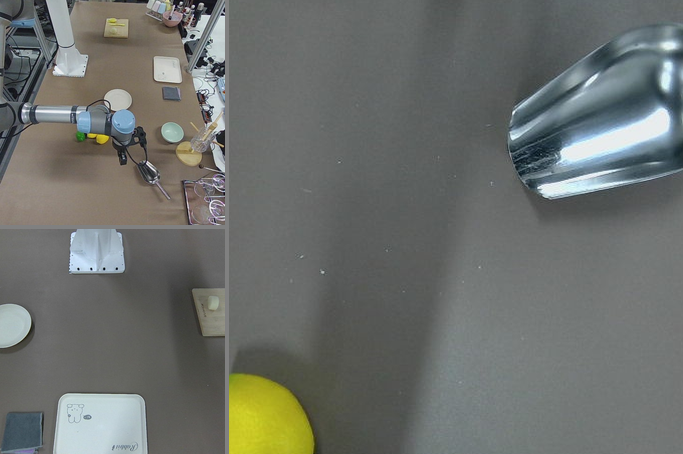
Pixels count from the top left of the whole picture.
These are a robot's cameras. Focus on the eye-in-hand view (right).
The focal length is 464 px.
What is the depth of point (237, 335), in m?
0.35
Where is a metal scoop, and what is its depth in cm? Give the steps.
Pixel: (625, 113)
Edges: (639, 28), (678, 172)
Size in pixels = sqrt((678 - 639)**2 + (172 - 28)**2) = 149 px
Actual size ~ 9.7 cm
Distance from the camera = focal length * actual size / size in pixels = 464 * 9.7 / 149 = 30.2 cm
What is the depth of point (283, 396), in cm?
31.8
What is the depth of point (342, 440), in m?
0.35
